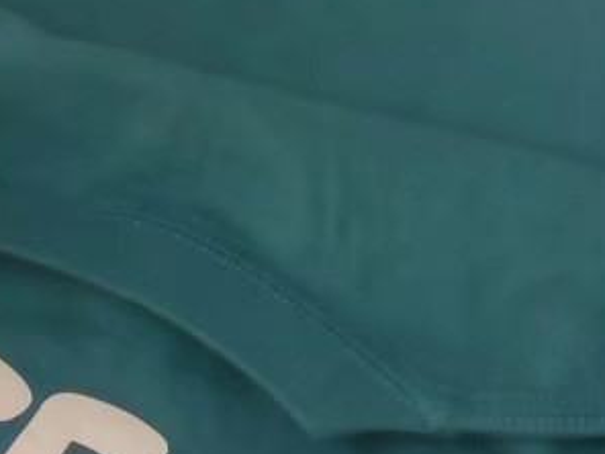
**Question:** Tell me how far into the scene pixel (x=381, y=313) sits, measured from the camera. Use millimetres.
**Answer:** 305

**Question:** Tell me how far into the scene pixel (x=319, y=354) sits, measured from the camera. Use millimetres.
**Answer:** 304

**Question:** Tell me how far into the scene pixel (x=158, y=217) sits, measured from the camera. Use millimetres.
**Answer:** 326

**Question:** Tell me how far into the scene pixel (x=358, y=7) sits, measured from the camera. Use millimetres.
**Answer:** 370

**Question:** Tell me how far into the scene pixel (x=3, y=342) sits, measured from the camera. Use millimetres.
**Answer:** 318

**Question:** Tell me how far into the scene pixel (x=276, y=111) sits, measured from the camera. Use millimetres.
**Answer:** 332

